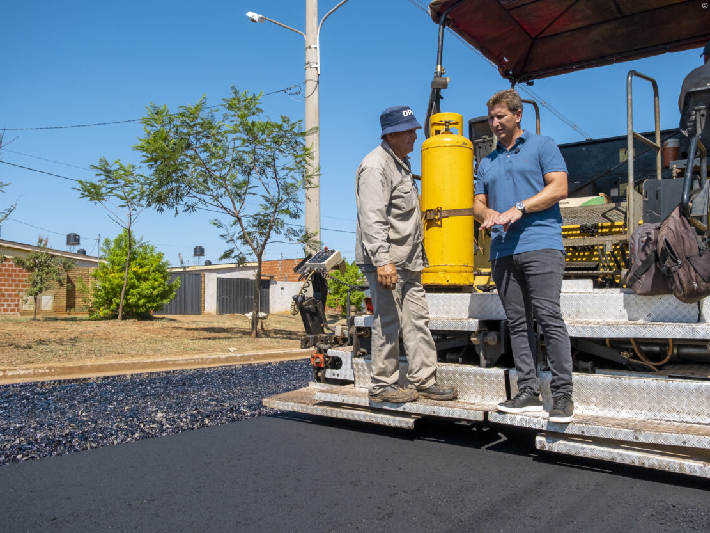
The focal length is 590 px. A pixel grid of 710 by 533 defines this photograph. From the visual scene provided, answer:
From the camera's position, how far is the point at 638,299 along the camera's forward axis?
11.6ft

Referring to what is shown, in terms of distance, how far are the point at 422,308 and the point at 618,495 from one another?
1704 millimetres

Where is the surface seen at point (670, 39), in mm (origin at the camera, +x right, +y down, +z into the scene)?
(3101, -2222, 5719)

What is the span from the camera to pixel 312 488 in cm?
313

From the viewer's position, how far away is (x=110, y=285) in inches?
776

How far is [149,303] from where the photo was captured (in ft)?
67.1

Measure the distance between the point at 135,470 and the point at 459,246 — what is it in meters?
2.81

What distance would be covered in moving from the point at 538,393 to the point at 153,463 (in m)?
2.40

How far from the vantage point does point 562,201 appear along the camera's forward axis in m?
5.50

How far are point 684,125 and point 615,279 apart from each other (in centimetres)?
132

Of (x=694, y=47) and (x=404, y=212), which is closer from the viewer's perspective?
(x=404, y=212)

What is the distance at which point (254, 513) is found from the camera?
2.77 meters

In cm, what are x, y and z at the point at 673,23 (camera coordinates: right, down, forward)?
(304, -231, 555)

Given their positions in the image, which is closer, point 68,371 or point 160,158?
point 68,371

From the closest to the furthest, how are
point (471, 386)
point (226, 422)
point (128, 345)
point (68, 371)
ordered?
point (471, 386)
point (226, 422)
point (68, 371)
point (128, 345)

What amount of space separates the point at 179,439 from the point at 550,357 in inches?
105

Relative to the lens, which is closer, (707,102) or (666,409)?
(666,409)

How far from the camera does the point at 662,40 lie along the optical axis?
576 centimetres

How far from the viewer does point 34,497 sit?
3.03 metres

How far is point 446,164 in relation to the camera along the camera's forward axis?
4814 millimetres

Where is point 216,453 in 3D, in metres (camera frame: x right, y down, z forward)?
(-0.90, 1.22, 3.85)

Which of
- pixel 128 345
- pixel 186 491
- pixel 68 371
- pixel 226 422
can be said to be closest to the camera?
pixel 186 491

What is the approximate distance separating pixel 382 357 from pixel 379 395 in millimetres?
272
